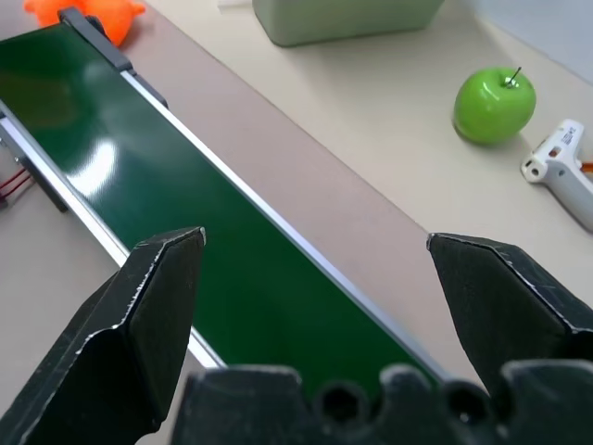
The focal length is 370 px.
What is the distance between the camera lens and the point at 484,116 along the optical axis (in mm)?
345

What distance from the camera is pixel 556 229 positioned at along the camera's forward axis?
33.3cm

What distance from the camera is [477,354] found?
3.21 inches

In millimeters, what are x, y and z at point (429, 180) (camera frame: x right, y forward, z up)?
(128, 343, 38)

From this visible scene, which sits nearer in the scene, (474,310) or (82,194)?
(474,310)

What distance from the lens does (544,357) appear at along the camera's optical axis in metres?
0.062

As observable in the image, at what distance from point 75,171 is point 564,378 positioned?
0.745ft

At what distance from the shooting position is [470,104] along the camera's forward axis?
35.2 cm

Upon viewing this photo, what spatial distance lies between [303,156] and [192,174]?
145mm

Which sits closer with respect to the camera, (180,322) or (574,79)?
(180,322)

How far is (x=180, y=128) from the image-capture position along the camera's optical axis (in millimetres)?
234

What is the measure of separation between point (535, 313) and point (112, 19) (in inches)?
16.64

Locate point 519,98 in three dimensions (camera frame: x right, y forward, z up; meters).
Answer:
(0.207, 0.332, 0.111)

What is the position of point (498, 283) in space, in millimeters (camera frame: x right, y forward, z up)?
(41, 73, -12)

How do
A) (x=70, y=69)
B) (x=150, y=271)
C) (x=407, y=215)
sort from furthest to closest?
(x=407, y=215) > (x=70, y=69) > (x=150, y=271)

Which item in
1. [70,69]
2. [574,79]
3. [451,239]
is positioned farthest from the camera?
[574,79]

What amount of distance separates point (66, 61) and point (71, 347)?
0.276 meters

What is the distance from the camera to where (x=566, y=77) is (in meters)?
0.464

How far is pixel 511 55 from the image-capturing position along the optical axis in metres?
0.475

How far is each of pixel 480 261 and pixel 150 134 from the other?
0.207 meters

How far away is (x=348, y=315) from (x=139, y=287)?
0.132 metres

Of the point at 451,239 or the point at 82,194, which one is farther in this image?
the point at 82,194

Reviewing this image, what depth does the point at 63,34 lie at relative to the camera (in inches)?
11.02
